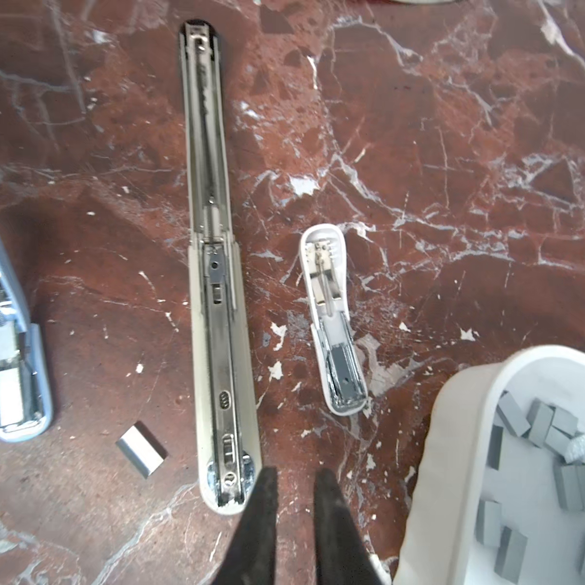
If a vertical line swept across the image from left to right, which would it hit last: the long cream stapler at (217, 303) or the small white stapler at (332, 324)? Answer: The small white stapler
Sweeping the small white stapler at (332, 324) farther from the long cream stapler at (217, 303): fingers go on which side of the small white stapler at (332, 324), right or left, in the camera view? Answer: Left
